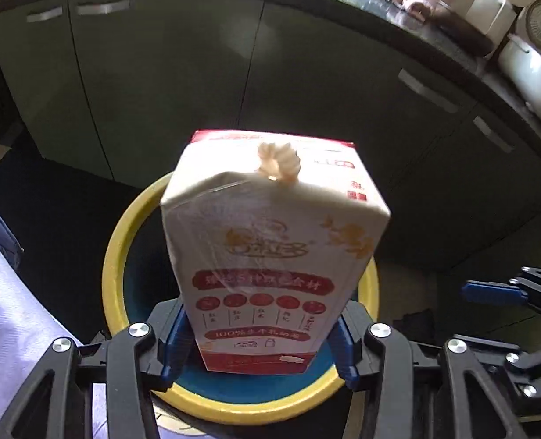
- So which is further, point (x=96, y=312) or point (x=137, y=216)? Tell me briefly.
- Point (x=96, y=312) lies farther out.
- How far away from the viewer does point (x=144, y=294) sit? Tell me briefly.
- 21.9 centimetres, roughly.
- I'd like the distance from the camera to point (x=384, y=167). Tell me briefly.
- Looks like 55.2 centimetres.
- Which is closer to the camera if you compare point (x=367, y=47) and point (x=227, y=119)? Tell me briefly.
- Should be point (x=367, y=47).
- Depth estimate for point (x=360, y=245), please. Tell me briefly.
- I'd estimate 6.1 centimetres.
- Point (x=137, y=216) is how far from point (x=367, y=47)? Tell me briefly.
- I'd say 39.2 centimetres.
